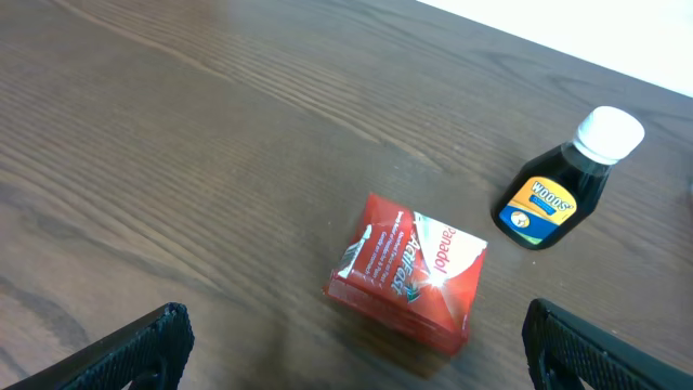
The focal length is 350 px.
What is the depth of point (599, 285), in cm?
26.2
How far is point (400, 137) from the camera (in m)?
0.332
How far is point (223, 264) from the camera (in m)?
0.226
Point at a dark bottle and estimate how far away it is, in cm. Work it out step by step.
Pixel: (549, 198)
Opposite edges: (509, 236), (630, 116)
Size in the image = √((630 − 509)² + (236 − 116)²) = 170 px
Actual size ≈ 11.1 cm
Depth = focal length × actual size / size in the image = 350 × 11.1 / 170 = 22.9 cm
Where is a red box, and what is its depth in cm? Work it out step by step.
Pixel: (405, 274)
Opposite edges: (351, 244), (473, 300)
Size in the image = √((473 − 351)² + (300 − 244)²) = 134 px
Actual size ≈ 7.8 cm
Depth = focal length × actual size / size in the image = 350 × 7.8 / 134 = 20.4 cm
